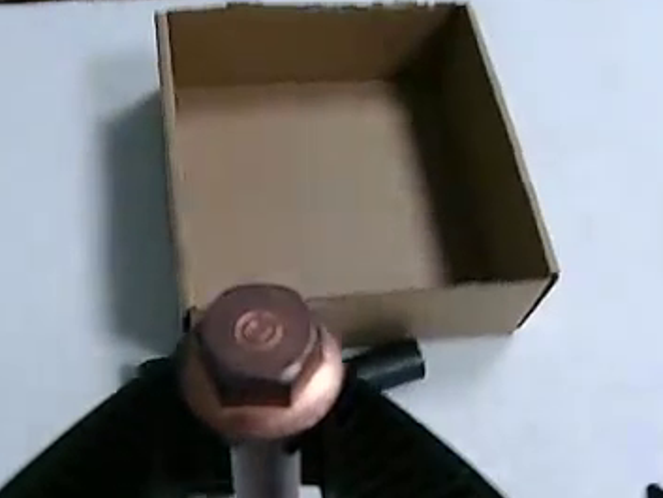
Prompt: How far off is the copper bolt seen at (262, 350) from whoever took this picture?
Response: 11.2cm

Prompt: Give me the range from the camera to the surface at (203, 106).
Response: 42.7cm

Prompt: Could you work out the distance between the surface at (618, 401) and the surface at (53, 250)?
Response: 25.9cm

